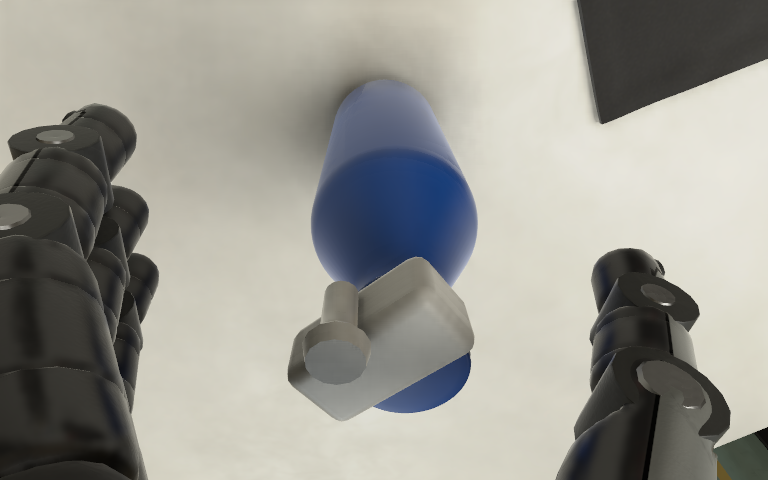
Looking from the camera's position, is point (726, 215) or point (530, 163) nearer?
point (530, 163)

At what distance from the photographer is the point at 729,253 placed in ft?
1.150

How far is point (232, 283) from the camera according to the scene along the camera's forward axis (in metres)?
0.352

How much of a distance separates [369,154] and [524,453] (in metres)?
0.421

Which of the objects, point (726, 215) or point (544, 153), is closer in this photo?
point (544, 153)

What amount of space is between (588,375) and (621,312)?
0.345 meters

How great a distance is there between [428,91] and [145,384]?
34.7cm

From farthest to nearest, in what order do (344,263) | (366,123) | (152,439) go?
(152,439) > (366,123) > (344,263)

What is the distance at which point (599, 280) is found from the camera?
0.131m

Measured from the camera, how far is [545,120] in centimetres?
29.5

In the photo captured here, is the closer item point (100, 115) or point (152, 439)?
point (100, 115)

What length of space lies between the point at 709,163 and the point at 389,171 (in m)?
0.275

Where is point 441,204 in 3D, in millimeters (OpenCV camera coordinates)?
(19, -12, 152)

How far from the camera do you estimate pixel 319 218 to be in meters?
0.164

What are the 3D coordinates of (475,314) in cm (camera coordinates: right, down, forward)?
(7.5, 6.1, 37.4)

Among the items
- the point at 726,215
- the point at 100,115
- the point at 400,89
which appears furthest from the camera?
the point at 726,215

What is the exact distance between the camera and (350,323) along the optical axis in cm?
8.9

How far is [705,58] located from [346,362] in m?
0.305

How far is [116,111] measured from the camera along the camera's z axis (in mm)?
115

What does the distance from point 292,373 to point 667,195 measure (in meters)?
0.320

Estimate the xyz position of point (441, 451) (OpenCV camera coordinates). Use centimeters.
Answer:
(5.8, 21.5, 46.1)

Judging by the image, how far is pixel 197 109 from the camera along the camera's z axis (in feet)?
0.938

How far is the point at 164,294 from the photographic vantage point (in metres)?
0.355
